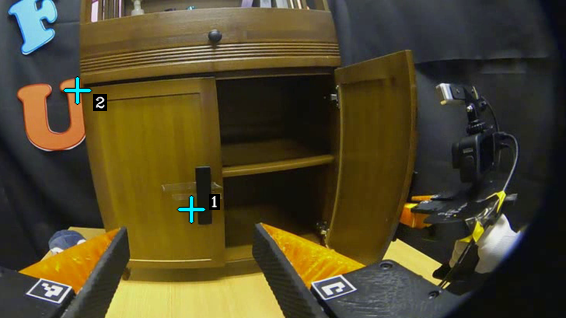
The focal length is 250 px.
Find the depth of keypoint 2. 62.6 centimeters
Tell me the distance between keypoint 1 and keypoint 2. 67.1 centimeters
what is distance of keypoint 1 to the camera 50.2 centimeters
